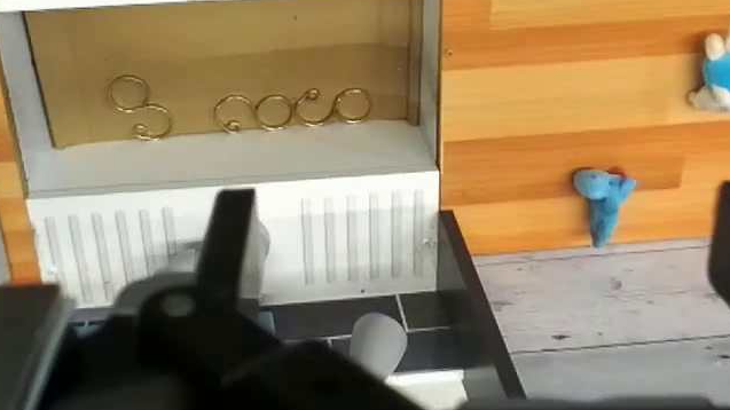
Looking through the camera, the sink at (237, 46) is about 28.6 in away.
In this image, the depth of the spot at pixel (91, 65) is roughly 28.0 in.
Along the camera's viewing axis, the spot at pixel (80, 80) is 28.2 in out.
